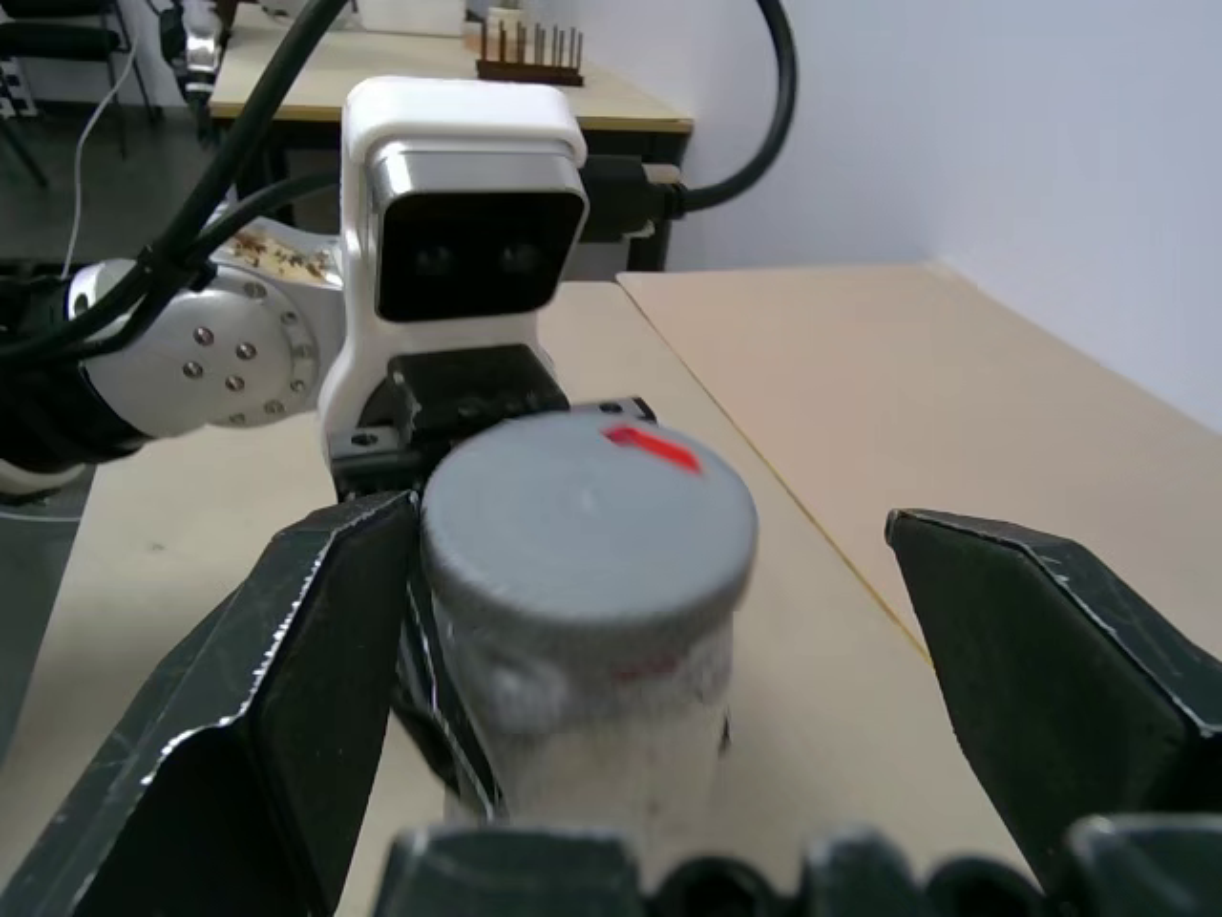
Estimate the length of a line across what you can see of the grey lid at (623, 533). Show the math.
Actual size ≈ 4.6 cm
Endpoints: (424, 533), (755, 533)
Size in the image = 755 − 424 = 331 px
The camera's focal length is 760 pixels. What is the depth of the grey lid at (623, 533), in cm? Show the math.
Distance from the camera = focal length × actual size / size in the image = 760 × 4.6 / 331 = 10.6 cm
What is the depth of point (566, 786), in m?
0.106
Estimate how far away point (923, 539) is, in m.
0.094
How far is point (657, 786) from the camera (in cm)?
11.0
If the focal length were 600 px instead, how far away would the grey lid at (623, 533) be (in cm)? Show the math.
Distance from the camera = focal length × actual size / size in the image = 600 × 4.6 / 331 = 8.3 cm
